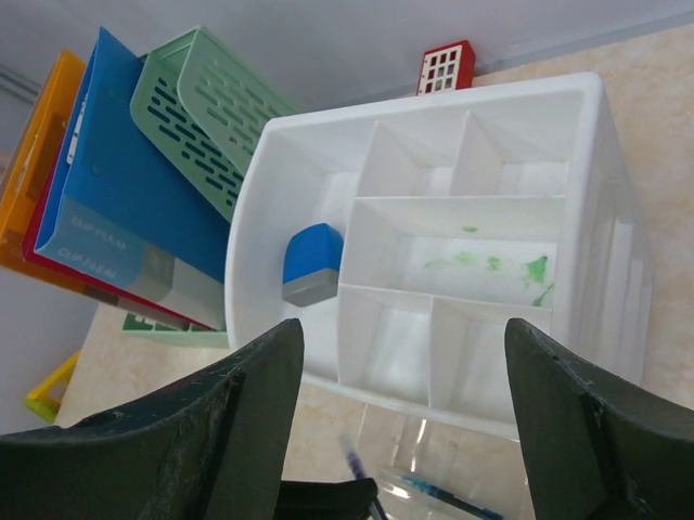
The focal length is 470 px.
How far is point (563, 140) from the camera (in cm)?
25.5
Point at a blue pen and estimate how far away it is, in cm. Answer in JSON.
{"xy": [444, 495], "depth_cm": 44.1}
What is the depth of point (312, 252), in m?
0.32
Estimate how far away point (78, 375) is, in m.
0.85
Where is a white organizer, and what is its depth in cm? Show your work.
Position in the image: (468, 184)
Endpoints: (412, 97), (457, 425)
Apparent span = sqrt((457 - 412)^2 + (425 - 97)^2) = 331 px
Real span: about 18.1 cm
Depth = focal length * real span / apparent span = 470 * 18.1 / 331 = 25.7 cm
